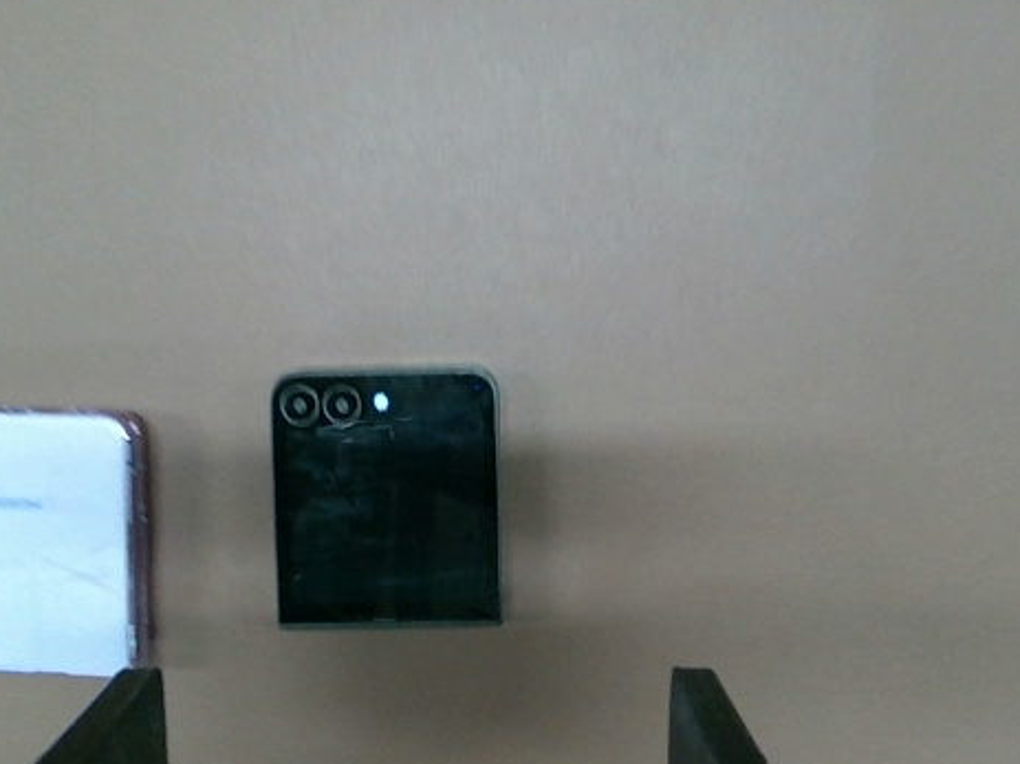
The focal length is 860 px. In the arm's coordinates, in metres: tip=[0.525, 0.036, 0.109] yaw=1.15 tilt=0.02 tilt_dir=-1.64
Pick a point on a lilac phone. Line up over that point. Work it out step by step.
Lilac phone: pixel (14, 540)
Going straight down, the gripper lands at: (446, 531)
Error right in the picture ≈ -0.137 m
Error up in the picture ≈ -0.001 m
Picture right, in the arm's axes = (cos(yaw), sin(yaw)) = (cos(1.15), sin(1.15)) = (0.408, 0.913)
Picture up, in the arm's axes = (-sin(yaw), cos(yaw)) = (-0.913, 0.408)
Move = error right × picture right + error up × picture up = -0.137 × (0.408, 0.913) + (-0.001) × (-0.913, 0.408) = (-0.055, -0.125) m
Target = tip + move = (0.525, 0.036) + (-0.055, -0.125) = (0.470, -0.089) m
Length of the move = √((-0.055)² + (-0.125)²) = 0.137 m
Lined up before the move (within 0.02 m)? 0.137 ≥ 0.02, so no
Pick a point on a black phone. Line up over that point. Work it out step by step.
Black phone: pixel (386, 498)
Going straight down, the gripper lands at: (446, 531)
Error right in the picture ≈ -0.018 m
Error up in the picture ≈ 0.011 m
Picture right, in the arm's axes = (cos(yaw), sin(yaw)) = (cos(1.15), sin(1.15)) = (0.408, 0.913)
Picture up, in the arm's axes = (-sin(yaw), cos(yaw)) = (-0.913, 0.408)
Move = error right × picture right + error up × picture up = -0.018 × (0.408, 0.913) + 0.011 × (-0.913, 0.408) = (-0.017, -0.012) m
Target = tip + move = (0.525, 0.036) + (-0.017, -0.012) = (0.508, 0.024) m
Length of the move = √((-0.017)² + (-0.012)²) = 0.021 m
Lined up before the move (within 0.02 m)? 0.021 ≥ 0.02, so no
